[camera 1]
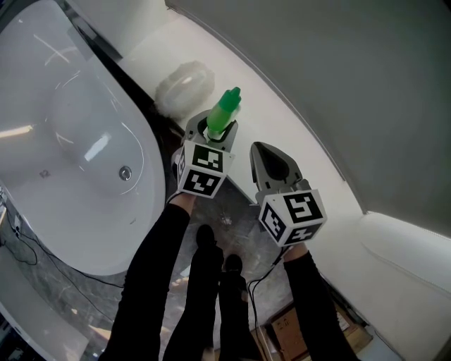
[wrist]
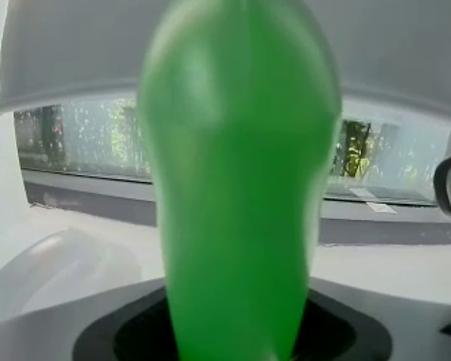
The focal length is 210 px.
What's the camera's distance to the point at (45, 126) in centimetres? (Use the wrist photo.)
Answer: 42.9
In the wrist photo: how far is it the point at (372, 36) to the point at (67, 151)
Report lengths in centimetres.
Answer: 59.5
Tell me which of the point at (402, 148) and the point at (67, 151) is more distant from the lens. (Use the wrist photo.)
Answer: point at (67, 151)
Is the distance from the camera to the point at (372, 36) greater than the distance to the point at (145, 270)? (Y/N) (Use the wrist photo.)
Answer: N.
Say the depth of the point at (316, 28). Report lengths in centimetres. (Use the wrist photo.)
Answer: 13.3
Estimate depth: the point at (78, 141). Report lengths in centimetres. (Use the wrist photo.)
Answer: 42.6
